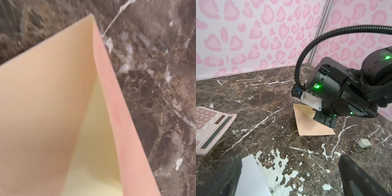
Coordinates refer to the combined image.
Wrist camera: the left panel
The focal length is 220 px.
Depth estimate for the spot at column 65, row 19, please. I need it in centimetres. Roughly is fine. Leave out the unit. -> 12
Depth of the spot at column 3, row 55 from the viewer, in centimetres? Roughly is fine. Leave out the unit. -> 11
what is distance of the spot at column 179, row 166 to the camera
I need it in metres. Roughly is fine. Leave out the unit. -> 0.20
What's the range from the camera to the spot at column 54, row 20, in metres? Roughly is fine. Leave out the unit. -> 0.12
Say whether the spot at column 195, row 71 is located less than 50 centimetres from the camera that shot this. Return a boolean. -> true
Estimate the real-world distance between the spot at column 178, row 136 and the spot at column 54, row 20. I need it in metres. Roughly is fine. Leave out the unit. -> 0.14
